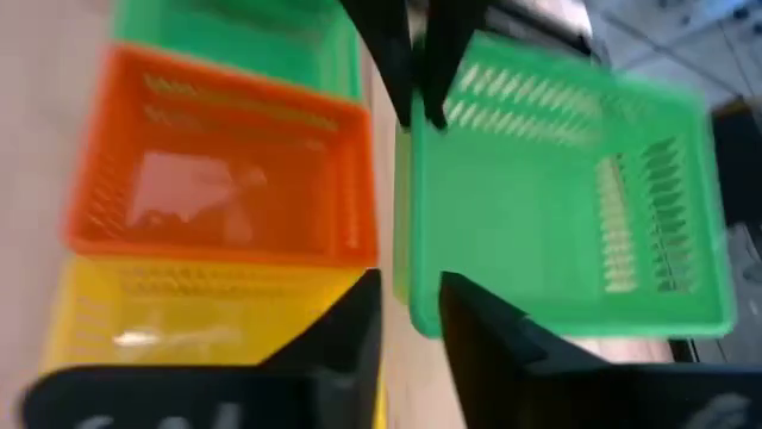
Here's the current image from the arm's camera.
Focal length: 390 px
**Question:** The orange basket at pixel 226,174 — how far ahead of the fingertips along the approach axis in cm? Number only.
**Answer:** 16.5

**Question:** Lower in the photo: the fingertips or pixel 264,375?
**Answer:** pixel 264,375

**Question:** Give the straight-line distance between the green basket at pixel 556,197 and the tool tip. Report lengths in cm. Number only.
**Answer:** 16.6

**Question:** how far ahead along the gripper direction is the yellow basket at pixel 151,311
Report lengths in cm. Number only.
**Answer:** 9.1

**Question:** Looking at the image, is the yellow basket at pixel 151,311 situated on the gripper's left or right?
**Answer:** left

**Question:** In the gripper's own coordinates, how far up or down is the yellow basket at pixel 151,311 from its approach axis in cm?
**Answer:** 7.3 down

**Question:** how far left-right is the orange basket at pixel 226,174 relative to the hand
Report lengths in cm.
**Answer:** 11.7 to the left

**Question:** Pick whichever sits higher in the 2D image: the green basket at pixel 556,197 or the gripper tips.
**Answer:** the green basket at pixel 556,197

